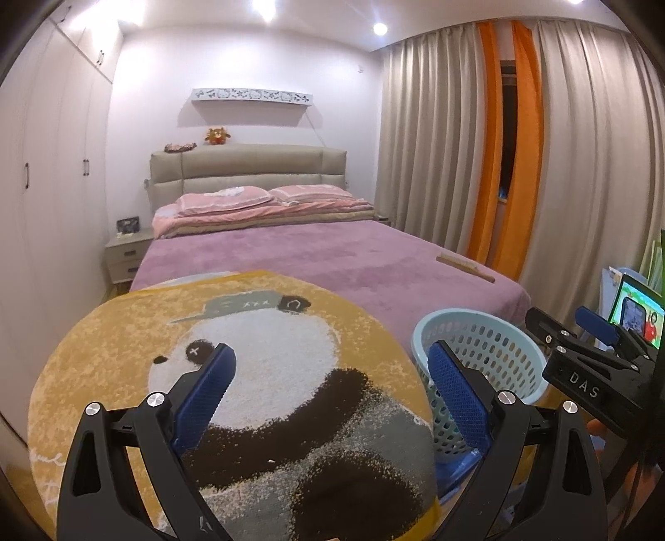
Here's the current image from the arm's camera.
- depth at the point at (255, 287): 0.46 m
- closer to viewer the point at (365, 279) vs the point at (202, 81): the point at (365, 279)
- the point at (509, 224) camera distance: 1.49 m
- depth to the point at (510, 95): 1.22 m
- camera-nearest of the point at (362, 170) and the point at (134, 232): the point at (134, 232)
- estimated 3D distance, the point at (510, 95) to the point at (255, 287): 2.19 m
